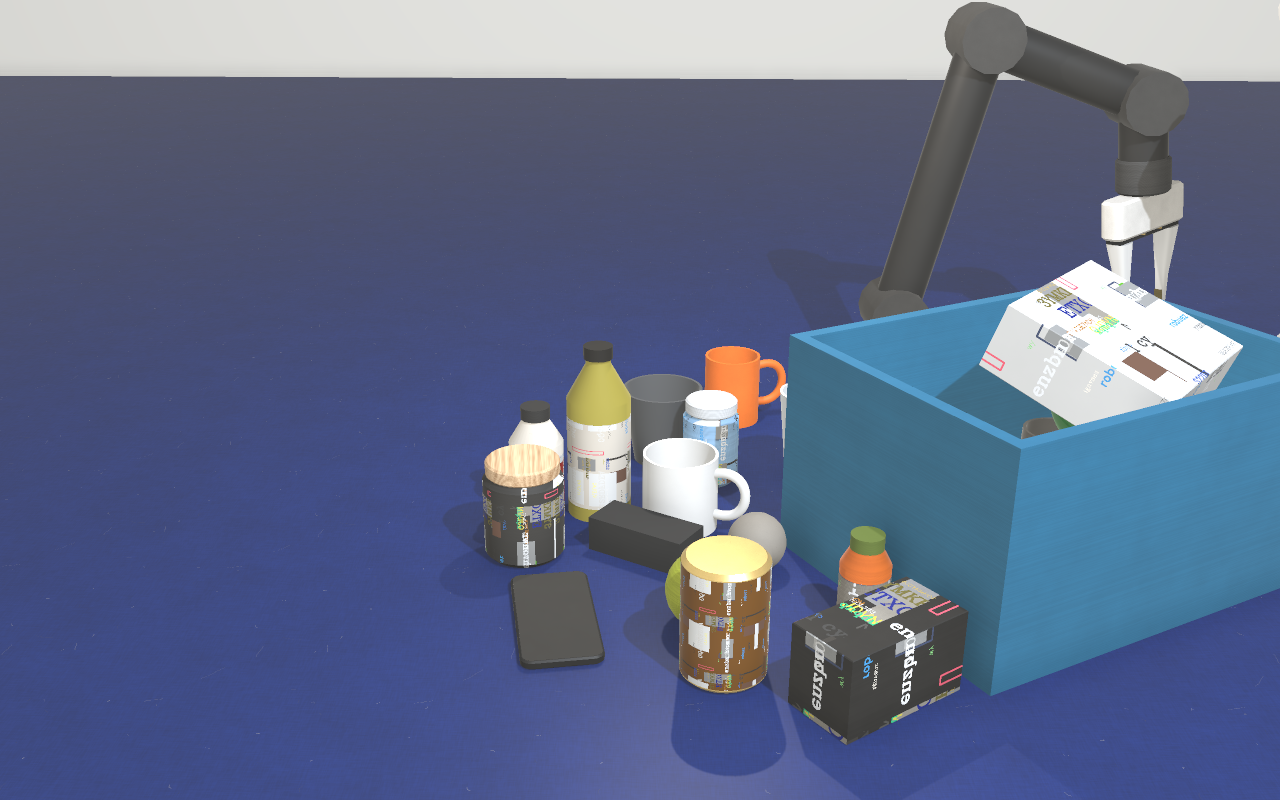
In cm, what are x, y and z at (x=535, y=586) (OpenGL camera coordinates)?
(-9.7, -17.3, -118.2)

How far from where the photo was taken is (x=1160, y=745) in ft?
3.211

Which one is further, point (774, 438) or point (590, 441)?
point (774, 438)

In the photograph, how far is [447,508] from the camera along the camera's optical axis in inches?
53.10

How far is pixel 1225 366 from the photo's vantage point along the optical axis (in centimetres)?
116.5

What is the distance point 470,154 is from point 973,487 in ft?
7.672

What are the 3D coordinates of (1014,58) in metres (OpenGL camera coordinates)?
(0.431, 0.393, -1.467)

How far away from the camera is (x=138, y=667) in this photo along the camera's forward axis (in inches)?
42.21

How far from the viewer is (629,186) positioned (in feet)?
9.222

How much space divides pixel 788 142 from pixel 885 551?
7.702 ft

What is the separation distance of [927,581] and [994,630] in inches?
3.19

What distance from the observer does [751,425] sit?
1559mm

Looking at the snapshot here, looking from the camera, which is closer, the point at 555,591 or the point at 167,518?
the point at 555,591

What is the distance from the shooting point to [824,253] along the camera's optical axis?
2.298 metres

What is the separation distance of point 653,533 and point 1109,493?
0.418m

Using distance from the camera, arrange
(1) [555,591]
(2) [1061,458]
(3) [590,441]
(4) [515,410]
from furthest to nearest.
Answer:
(4) [515,410]
(3) [590,441]
(1) [555,591]
(2) [1061,458]

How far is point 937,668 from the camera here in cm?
101.6
